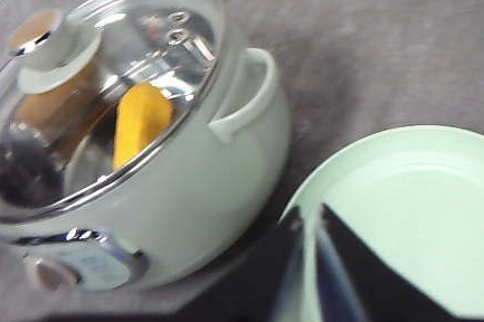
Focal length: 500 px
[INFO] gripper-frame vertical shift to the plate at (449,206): 4.5 in down
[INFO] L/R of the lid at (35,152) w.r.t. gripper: Left
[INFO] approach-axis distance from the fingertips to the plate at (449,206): 7.8 in
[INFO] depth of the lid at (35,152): 16.8 in
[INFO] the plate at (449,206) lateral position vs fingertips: 3.9 in to the right
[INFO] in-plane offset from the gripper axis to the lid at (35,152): 9.1 in to the left, 4.2 in down
